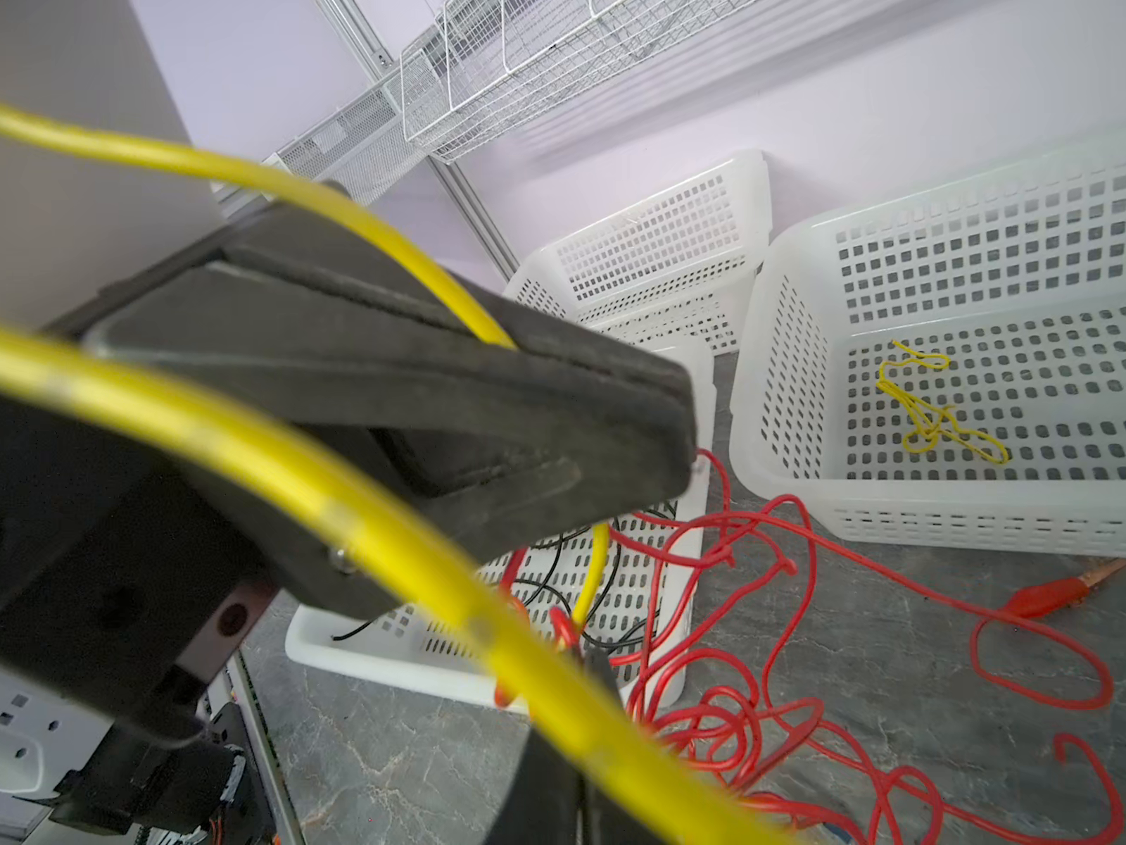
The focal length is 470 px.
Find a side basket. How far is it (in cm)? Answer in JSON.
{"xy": [1059, 268], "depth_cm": 33.5}
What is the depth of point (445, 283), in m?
0.065
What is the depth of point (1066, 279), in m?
0.337
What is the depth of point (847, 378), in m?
0.397
